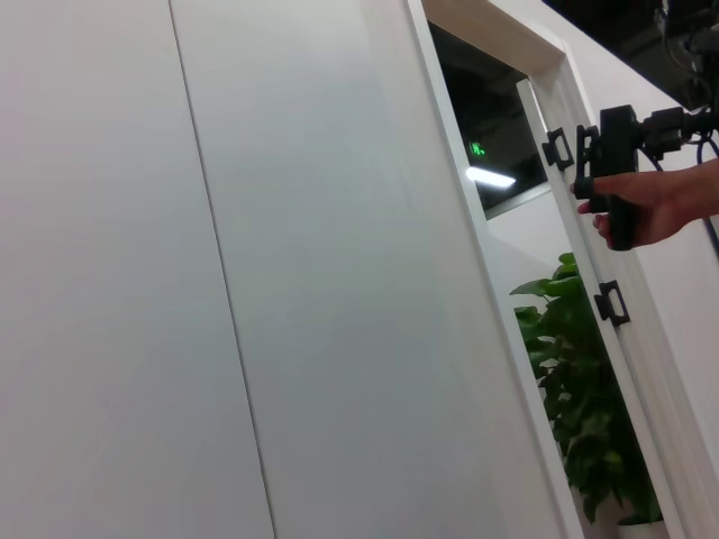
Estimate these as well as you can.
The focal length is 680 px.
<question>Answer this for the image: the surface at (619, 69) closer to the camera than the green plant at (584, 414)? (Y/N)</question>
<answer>Y</answer>
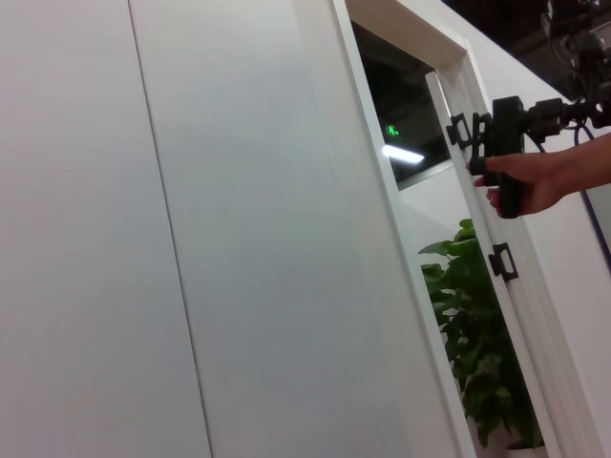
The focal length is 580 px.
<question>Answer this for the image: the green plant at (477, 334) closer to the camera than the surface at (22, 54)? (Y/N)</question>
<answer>N</answer>
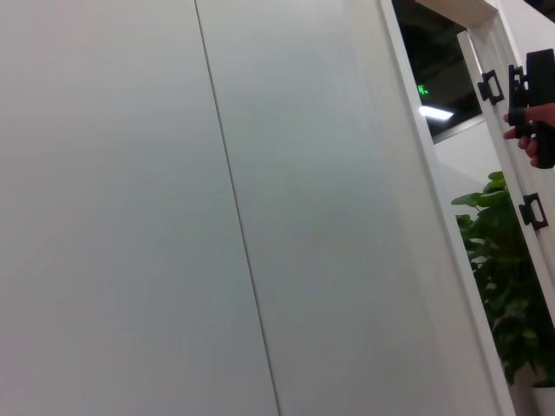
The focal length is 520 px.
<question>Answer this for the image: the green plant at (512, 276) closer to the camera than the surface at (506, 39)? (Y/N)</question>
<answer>N</answer>
